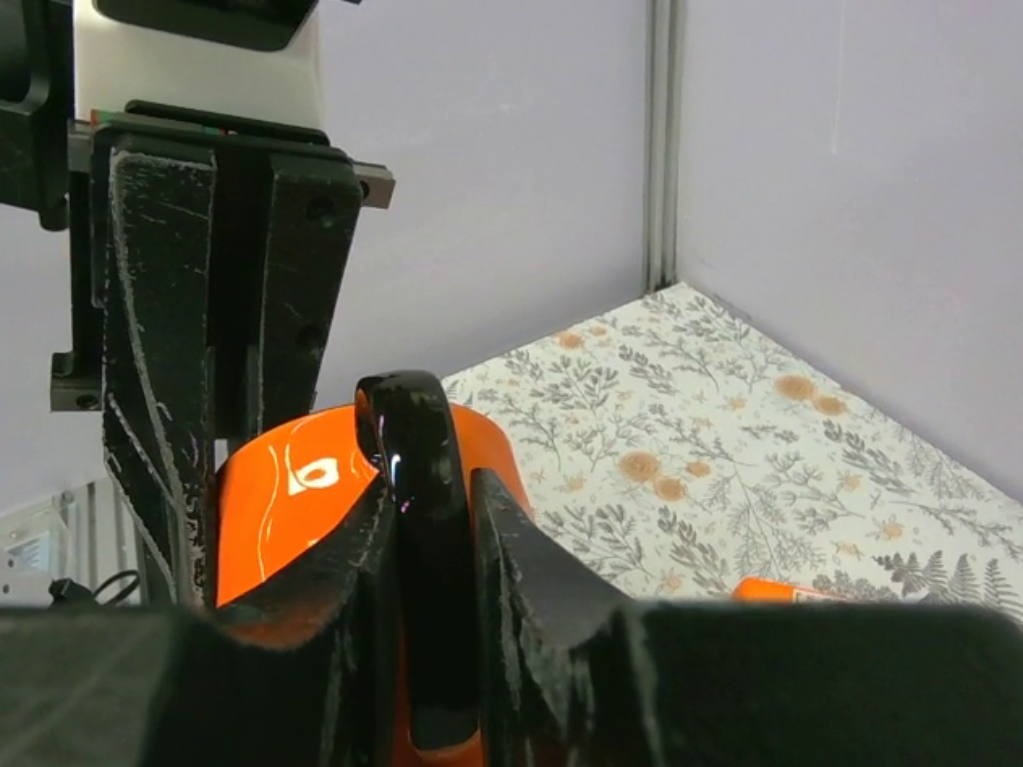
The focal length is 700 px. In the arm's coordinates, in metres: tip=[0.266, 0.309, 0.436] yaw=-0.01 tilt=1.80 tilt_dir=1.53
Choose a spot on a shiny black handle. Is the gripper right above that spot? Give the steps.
Shiny black handle: pixel (408, 444)
Going straight down, the gripper lands at: (438, 482)
Offset right in the image ≈ -0.003 m
Offset up in the image ≈ -0.008 m, ignoring height (the point only appears above the landing spot because of the viewpoint)
Image right, in the arm's axes = (cos(yaw), sin(yaw)) = (cos(-0.01), sin(-0.01)) = (1.000, -0.010)
Image up, in the arm's axes = (-sin(yaw), cos(yaw)) = (0.010, 1.000)
Move = offset right * image right + offset up * image up = -0.003 * (1.000, -0.010) + (-0.008) * (0.010, 1.000) = (-0.003, -0.008) m
New position = tip + move = (0.266, 0.309) + (-0.003, -0.008) = (0.263, 0.301) m
Distance to move = sqrt((-0.003)^2 + (-0.008)^2) = 0.009 m
Lined up (within 0.02 m)? 0.009 < 0.02, so yes
